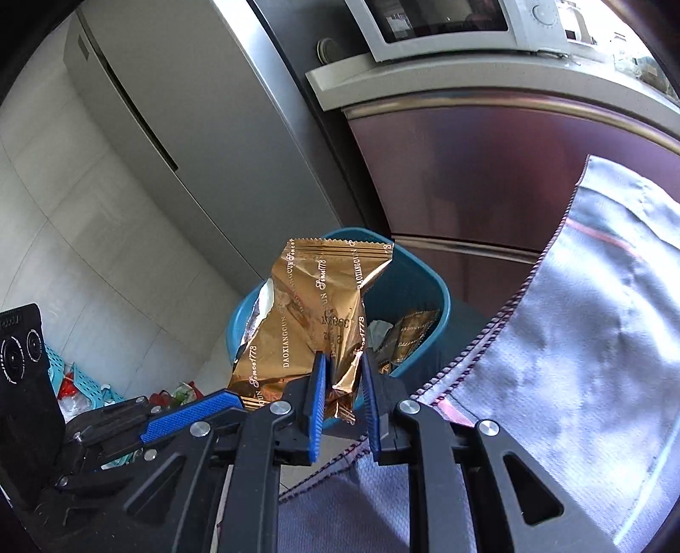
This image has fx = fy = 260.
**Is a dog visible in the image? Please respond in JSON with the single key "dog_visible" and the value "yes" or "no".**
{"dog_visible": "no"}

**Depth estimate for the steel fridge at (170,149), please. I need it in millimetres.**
531 mm from the camera.

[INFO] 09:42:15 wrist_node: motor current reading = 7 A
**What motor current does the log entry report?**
7 A

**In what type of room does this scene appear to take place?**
A kitchen

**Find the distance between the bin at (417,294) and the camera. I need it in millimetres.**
Close to 251 mm.

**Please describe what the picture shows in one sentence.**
A black gripper with blue pads holds a crumpled gold wrapper above a blue bin in a kitchen, with a grey refrigerator behind it and a pale lavender-blue cloth to the right.

